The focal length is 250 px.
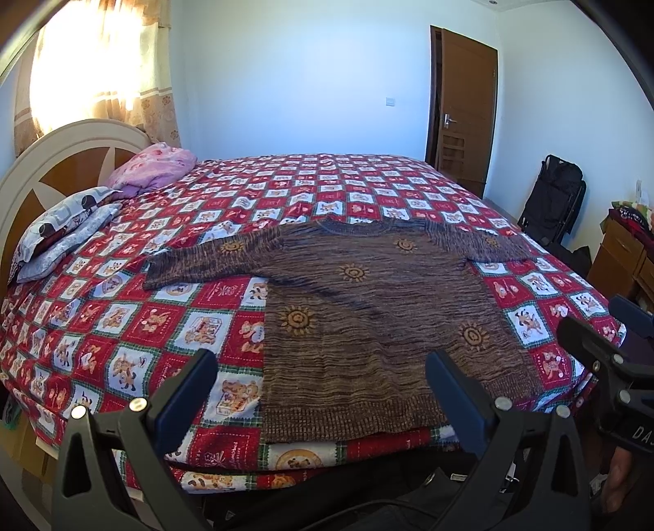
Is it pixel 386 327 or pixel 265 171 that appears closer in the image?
pixel 386 327

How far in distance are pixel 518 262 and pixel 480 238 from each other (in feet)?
0.411

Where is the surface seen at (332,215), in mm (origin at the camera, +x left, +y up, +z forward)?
(-35, 167, 653)

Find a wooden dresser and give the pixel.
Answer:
[626,253]

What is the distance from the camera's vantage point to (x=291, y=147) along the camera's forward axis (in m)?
2.291

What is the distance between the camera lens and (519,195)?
6.280 feet

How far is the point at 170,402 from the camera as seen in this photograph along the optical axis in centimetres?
6.7

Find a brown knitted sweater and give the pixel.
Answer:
[368,306]

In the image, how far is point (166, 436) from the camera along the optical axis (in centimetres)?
5.9

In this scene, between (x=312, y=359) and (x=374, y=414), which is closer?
(x=374, y=414)

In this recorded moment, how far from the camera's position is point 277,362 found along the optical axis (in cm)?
31.3

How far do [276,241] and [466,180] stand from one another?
268.4cm

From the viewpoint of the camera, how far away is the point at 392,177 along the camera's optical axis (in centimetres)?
101.1

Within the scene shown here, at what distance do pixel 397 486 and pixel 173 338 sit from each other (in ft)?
1.163

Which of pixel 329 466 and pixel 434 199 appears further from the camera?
pixel 434 199

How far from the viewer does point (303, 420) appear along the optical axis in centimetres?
24.8

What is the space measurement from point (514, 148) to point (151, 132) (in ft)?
11.328

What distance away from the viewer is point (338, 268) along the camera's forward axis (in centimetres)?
45.3

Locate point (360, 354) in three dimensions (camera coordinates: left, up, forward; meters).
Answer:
(-0.054, -0.101, 0.317)
